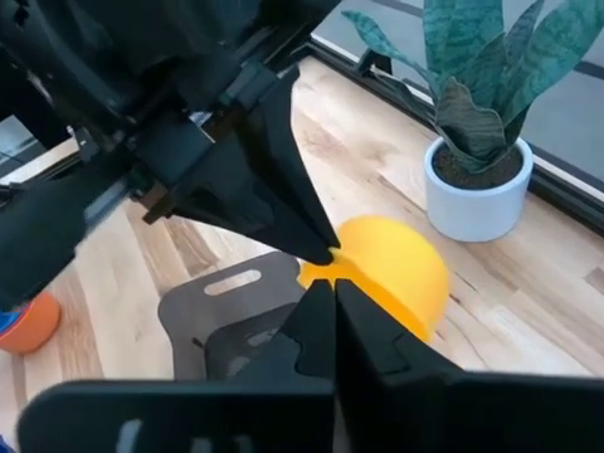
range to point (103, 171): 0.138 m
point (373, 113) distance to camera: 0.590 m
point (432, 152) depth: 0.413 m
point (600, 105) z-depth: 1.551 m
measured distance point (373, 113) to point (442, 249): 0.250 m
